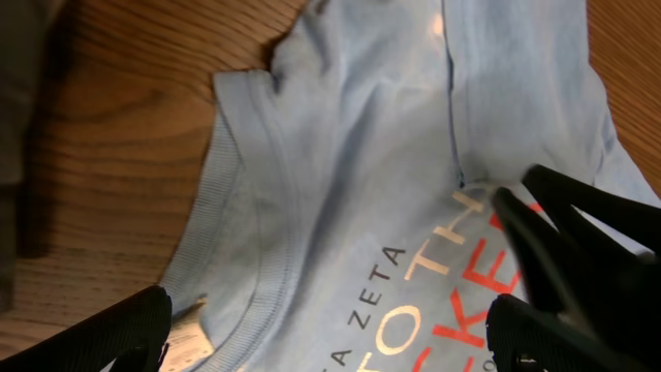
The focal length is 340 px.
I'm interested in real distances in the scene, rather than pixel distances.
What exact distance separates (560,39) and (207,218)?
0.23 meters

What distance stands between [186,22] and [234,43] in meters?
0.02

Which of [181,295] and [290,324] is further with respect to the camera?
[290,324]

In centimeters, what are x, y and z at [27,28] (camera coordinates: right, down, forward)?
(-9.3, -4.8, 10.1)

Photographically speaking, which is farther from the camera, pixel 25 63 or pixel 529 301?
pixel 529 301

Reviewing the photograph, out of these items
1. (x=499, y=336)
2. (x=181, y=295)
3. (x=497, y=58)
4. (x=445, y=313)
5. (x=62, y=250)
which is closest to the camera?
(x=499, y=336)

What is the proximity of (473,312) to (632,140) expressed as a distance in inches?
6.92

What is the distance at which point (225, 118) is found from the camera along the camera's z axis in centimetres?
15.5

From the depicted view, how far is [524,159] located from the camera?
0.720ft

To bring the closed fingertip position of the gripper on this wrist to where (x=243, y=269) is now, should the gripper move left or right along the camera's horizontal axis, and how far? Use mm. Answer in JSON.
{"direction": "left", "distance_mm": 46}

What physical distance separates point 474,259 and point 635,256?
9.6cm

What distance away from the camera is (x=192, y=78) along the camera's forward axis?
14.7 cm

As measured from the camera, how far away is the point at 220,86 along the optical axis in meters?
0.15

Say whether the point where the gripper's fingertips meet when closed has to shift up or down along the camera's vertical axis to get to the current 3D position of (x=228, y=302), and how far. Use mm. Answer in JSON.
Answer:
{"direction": "down", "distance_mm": 28}

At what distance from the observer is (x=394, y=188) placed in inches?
7.62

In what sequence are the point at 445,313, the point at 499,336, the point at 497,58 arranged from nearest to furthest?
1. the point at 499,336
2. the point at 497,58
3. the point at 445,313

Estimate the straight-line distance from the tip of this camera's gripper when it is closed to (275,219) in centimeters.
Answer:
8.8

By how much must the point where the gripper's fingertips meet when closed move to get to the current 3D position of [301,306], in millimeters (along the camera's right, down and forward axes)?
(-17, 36, 99)

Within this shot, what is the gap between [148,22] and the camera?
13.7cm

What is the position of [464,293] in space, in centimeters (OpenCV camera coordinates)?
(9.3, 7.5, 23.5)

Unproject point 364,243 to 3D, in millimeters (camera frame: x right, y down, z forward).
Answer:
(19, 33, 197)

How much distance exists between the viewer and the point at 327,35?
0.520 ft

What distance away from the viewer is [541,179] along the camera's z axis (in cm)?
16.7

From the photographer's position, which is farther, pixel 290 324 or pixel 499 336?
pixel 290 324

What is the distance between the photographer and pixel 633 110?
0.787ft

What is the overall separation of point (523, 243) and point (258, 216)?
131 mm

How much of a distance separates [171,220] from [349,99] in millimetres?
106
